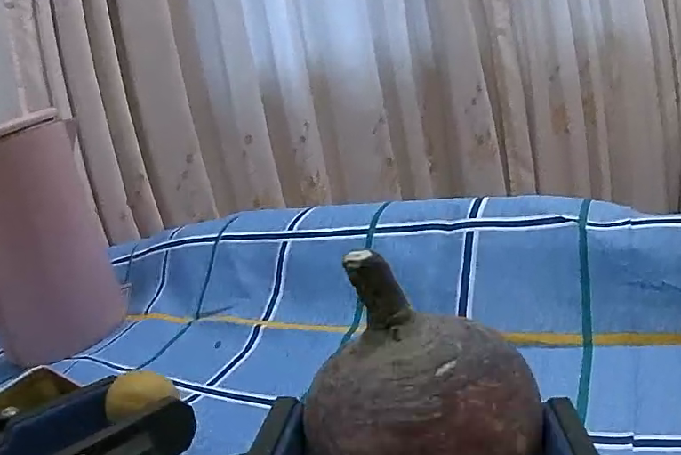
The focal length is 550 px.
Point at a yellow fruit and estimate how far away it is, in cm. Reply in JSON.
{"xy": [142, 393], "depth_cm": 15.6}
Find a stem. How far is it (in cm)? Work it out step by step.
Location: (380, 291)
Opposite edges: (362, 250), (393, 325)
Span in pixels = √((393 - 362)² + (325 - 250)²) = 81 px
True span ≈ 1.6 cm
Distance = focal length × true span / span in pixels = 550 × 1.6 / 81 = 10.9 cm
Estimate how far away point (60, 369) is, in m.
0.382
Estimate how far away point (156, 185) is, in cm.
101.5
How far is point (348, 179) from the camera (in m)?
1.301
